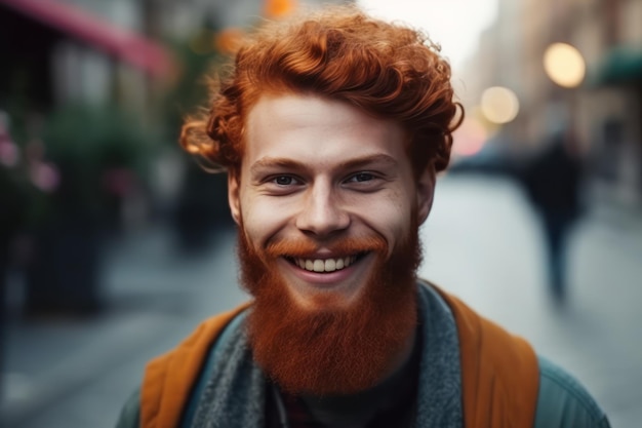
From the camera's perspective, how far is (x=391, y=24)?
2047mm

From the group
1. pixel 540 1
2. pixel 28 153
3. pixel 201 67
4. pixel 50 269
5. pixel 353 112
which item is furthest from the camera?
pixel 540 1

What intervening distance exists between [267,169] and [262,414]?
0.54 metres

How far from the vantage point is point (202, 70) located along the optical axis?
54.2 feet

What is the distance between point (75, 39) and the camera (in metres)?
13.8

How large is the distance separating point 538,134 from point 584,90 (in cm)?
2151

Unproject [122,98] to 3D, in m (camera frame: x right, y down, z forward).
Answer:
(-3.92, -2.29, 18.08)

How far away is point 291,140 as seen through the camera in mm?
1870

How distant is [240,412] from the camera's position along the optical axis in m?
2.01

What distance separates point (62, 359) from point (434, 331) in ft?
19.0

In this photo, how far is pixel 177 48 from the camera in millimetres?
16969

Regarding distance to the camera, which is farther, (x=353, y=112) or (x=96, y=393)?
(x=96, y=393)

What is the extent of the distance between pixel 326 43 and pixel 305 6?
1.71 feet

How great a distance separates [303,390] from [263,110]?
606 millimetres

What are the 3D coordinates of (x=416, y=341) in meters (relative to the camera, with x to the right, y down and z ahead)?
(0.22, 0.29, 2.09)

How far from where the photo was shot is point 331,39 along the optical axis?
1868 mm

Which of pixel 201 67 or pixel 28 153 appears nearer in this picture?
pixel 28 153

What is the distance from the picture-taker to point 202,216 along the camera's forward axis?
14.9 metres

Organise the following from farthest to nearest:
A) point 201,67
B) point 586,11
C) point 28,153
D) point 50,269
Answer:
point 586,11 > point 201,67 > point 50,269 > point 28,153

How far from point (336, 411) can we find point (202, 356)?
13.2 inches

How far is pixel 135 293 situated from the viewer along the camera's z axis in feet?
33.8

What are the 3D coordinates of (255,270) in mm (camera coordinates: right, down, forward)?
(-145, 126, 2037)
